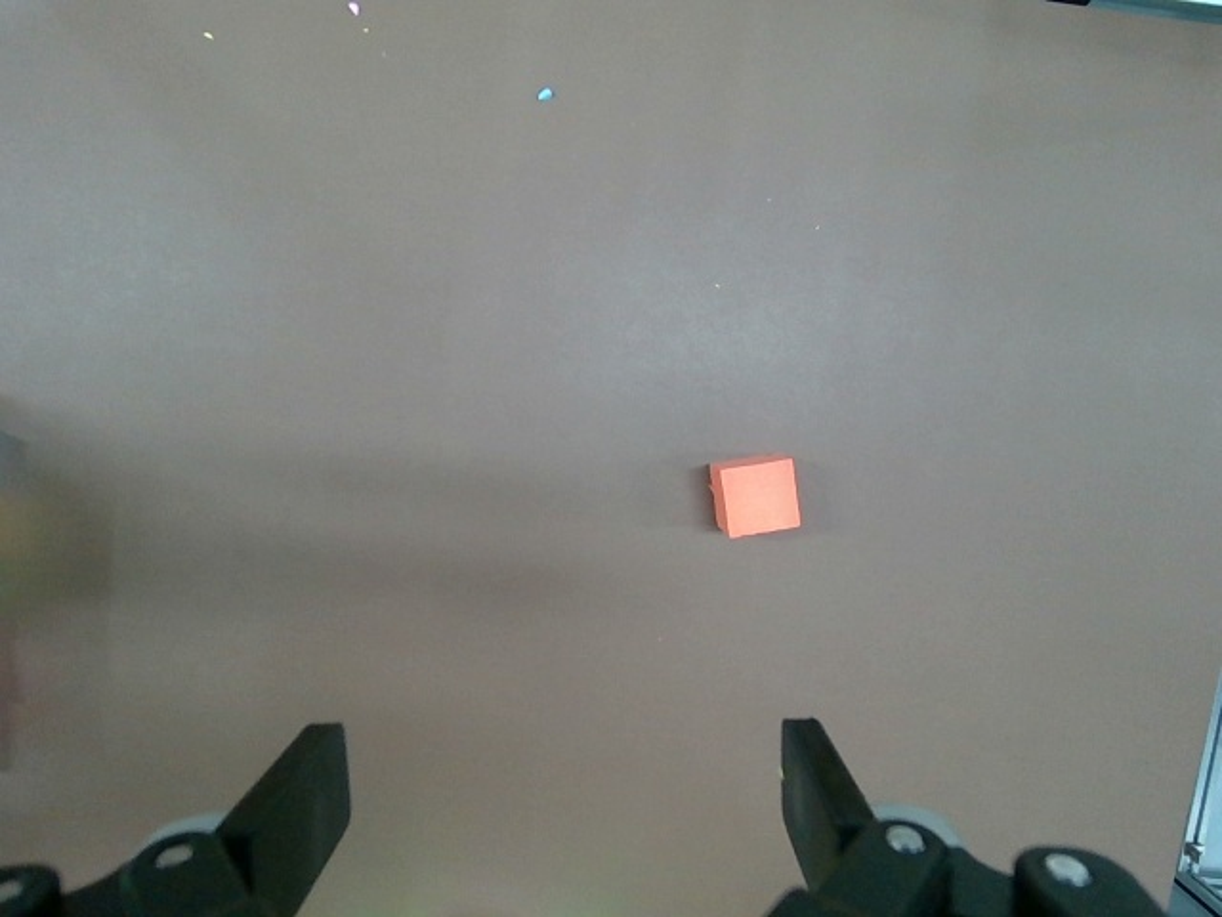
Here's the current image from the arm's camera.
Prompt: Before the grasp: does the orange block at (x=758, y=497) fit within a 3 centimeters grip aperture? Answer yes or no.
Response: No

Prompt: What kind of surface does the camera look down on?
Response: It is a smooth, plain grey-brown surface with a slight sheen and a few tiny specks on it.

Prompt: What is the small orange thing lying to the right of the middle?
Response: It is a plain cube-shaped block.

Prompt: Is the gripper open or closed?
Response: It is open.

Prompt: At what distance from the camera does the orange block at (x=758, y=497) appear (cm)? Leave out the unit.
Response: 62.0

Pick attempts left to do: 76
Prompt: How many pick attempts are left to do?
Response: 76 pick attempts

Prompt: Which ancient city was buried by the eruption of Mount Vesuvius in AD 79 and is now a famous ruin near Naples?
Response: The city was Pompeii.

